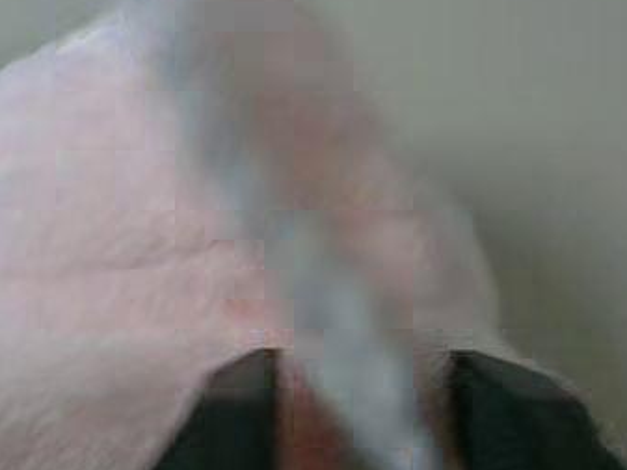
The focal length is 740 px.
- 3D dist the spot at pixel (417, 461) to the spot at pixel (566, 413): 0.017 m
- farther target (the spot at pixel (80, 194), the spot at pixel (8, 91)): The spot at pixel (8, 91)
- 3D dist the spot at pixel (4, 238) to the spot at pixel (92, 231): 0.021 m
